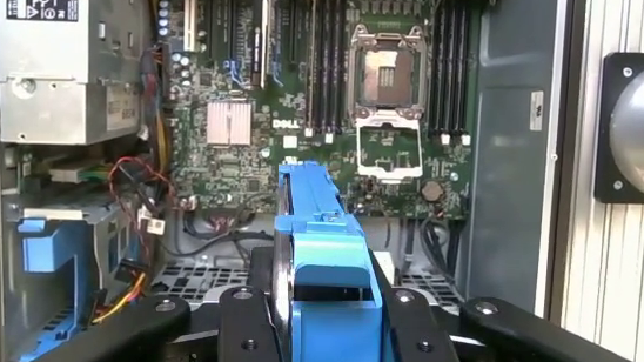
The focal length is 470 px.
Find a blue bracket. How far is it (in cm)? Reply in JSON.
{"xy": [337, 334], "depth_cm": 10.7}
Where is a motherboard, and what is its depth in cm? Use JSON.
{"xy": [321, 45], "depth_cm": 46.1}
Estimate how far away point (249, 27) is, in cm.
46.4
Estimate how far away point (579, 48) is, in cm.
32.1
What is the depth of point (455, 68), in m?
0.462
